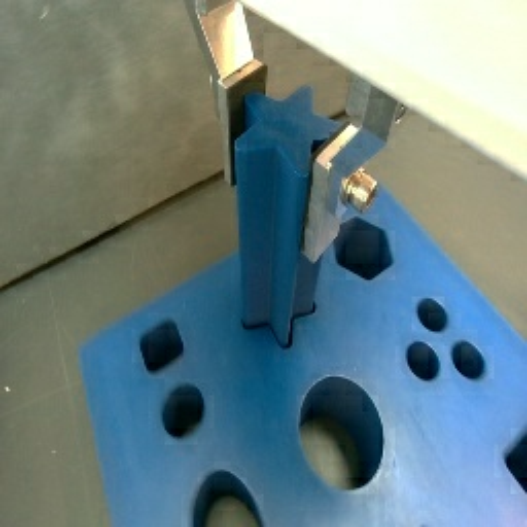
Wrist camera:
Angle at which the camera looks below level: 51 degrees
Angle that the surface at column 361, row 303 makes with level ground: 0 degrees
